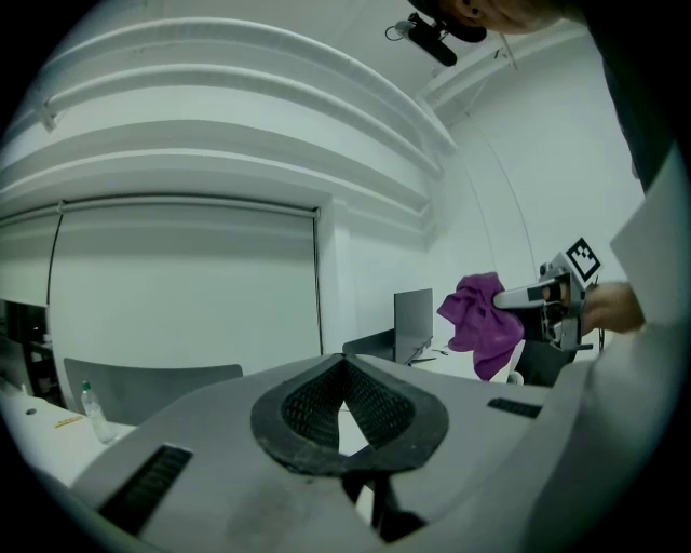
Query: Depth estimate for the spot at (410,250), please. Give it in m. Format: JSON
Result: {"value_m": 1.260}
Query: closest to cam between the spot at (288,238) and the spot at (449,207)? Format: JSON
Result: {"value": "spot at (288,238)"}
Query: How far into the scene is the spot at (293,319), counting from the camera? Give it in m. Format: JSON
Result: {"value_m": 0.873}
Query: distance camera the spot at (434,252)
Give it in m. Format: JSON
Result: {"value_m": 1.370}
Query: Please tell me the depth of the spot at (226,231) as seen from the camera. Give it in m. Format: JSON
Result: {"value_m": 0.742}
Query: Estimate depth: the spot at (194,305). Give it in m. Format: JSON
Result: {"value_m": 0.616}
